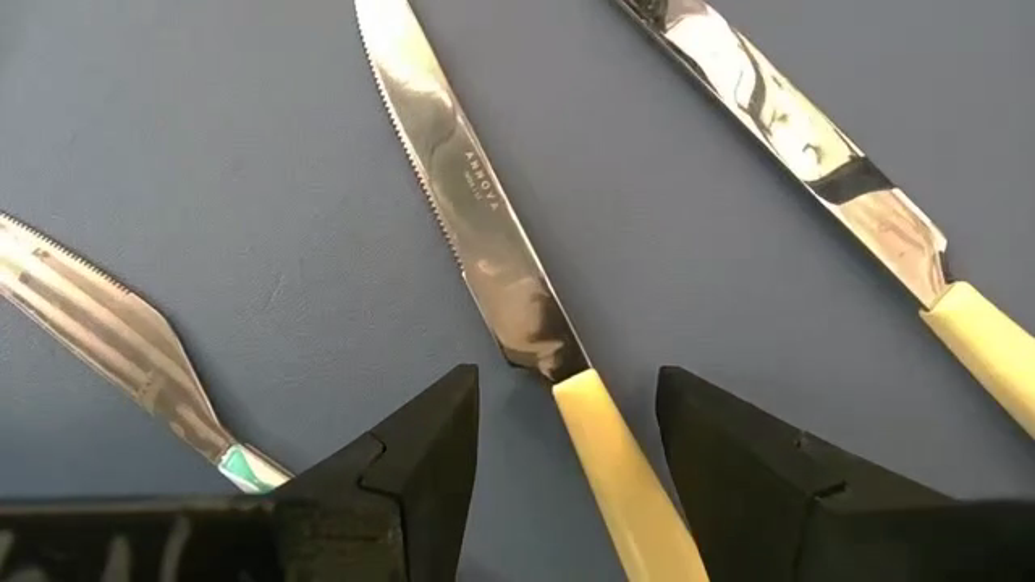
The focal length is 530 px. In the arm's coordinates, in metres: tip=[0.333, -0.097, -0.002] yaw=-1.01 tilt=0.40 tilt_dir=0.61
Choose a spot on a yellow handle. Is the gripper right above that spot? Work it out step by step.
Yellow handle: pixel (655, 547)
Where the gripper would land: (570, 387)
Offset right in the picture: about 0.013 m
Offset up in the picture: about -0.026 m
Picture right, in the arm's axes = (cos(yaw), sin(yaw)) = (cos(-1.01), sin(-1.01)) = (0.532, -0.847)
Picture up, in the arm's axes = (-sin(yaw), cos(yaw)) = (0.847, 0.532)
Move = offset right * picture right + offset up * picture up = 0.013 * (0.532, -0.847) + (-0.026) * (0.847, 0.532) = (-0.015, -0.025) m
New position = tip + move = (0.333, -0.097) + (-0.015, -0.025) = (0.318, -0.122) m
Length of the move = sqrt((-0.015)^2 + (-0.025)^2) = 0.029 m
Lined up (within 0.02 m)? 0.029 >= 0.02, so no
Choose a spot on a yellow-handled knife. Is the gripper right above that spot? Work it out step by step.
Yellow-handled knife: pixel (691, 31)
Where the gripper would land: (570, 387)
Offset right in the picture: about 0.026 m
Offset up in the picture: about 0.075 m
Picture right, in the arm's axes = (cos(yaw), sin(yaw)) = (cos(-1.01), sin(-1.01)) = (0.532, -0.847)
Picture up, in the arm's axes = (-sin(yaw), cos(yaw)) = (0.847, 0.532)
Move = offset right * picture right + offset up * picture up = 0.026 * (0.532, -0.847) + 0.075 * (0.847, 0.532) = (0.077, 0.018) m
New position = tip + move = (0.333, -0.097) + (0.077, 0.018) = (0.410, -0.079) m
Length of the move = sqrt(0.077^2 + 0.018^2) = 0.079 m
Lined up (within 0.02 m)? 0.079 >= 0.02, so no
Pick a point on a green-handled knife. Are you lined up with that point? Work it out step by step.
Green-handled knife: pixel (99, 317)
Where the gripper would land: (570, 387)
Offset right in the picture: about -0.105 m
Offset up in the picture: about 0.015 m
Picture right, in the arm's axes = (cos(yaw), sin(yaw)) = (cos(-1.01), sin(-1.01)) = (0.532, -0.847)
Picture up, in the arm's axes = (-sin(yaw), cos(yaw)) = (0.847, 0.532)
Move = offset right * picture right + offset up * picture up = -0.105 * (0.532, -0.847) + 0.015 * (0.847, 0.532) = (-0.043, 0.097) m
New position = tip + move = (0.333, -0.097) + (-0.043, 0.097) = (0.290, 0.000) m
Length of the move = sqrt((-0.043)^2 + 0.097^2) = 0.106 m
Lined up (within 0.02 m)? 0.106 >= 0.02, so no
